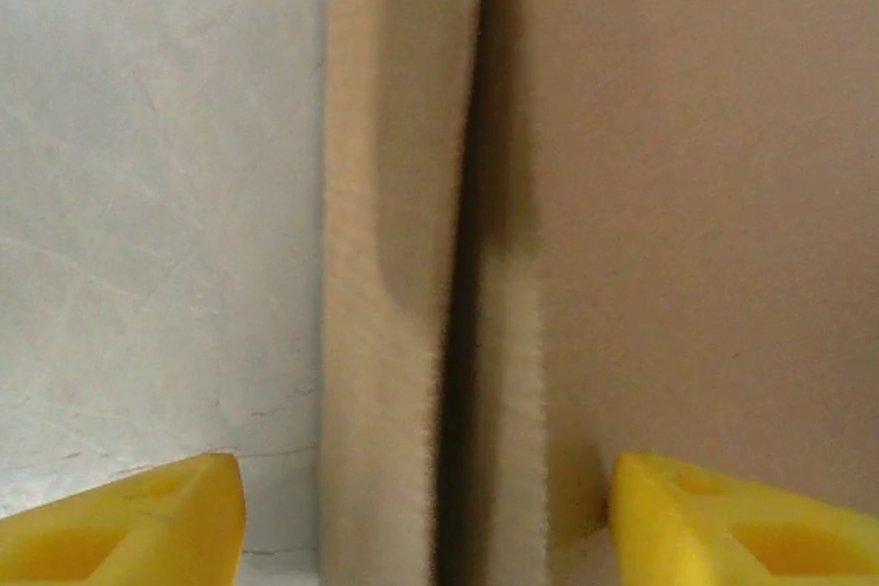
> Which side of the fingers is the box at <398, 342> on, and how far over?
0.004 meters to the left
> What is the remaining forward travel for the fingers to reach the box at <398, 342>?
0.020 meters
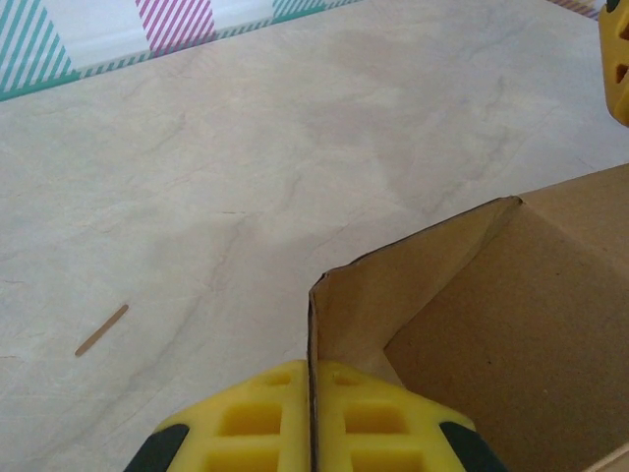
> Which side of the fingers is the small wooden stick at <101, 329> on, and how far over?
A. 0.130 meters to the left
B. 0.130 meters to the right
A
> What is the remaining forward travel for the fingers to reach the small wooden stick at <101, 329>?
A. 0.073 meters
B. 0.122 meters
C. 0.203 meters
B
